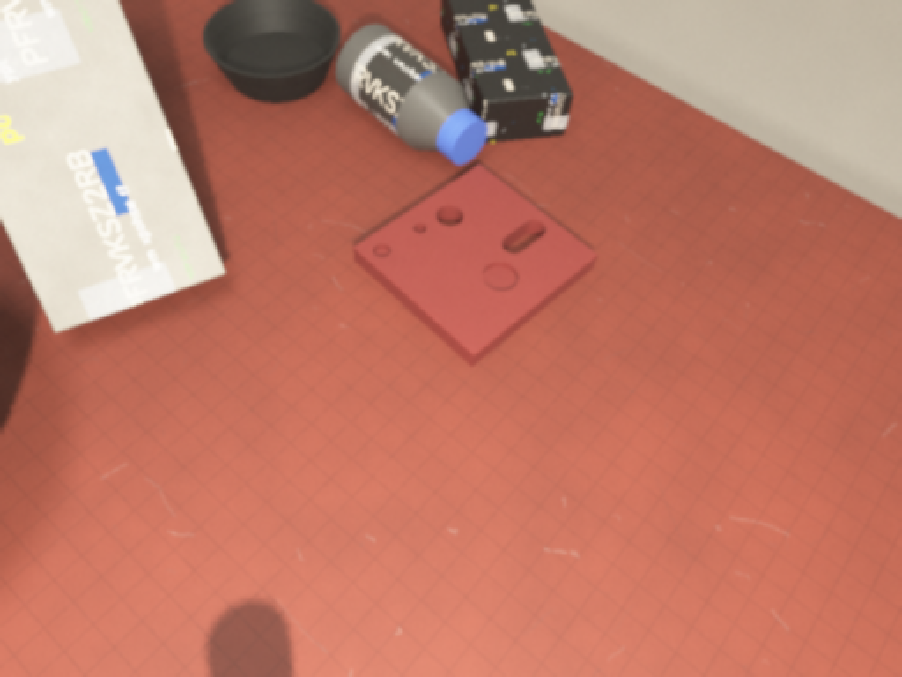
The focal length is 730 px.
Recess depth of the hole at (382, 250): 0.4 cm
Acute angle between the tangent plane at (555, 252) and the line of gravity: 90 degrees
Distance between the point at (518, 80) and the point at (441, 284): 15.6 cm
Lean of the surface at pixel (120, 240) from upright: 44 degrees
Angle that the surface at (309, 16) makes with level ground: 69 degrees
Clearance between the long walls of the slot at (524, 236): 1.3 cm
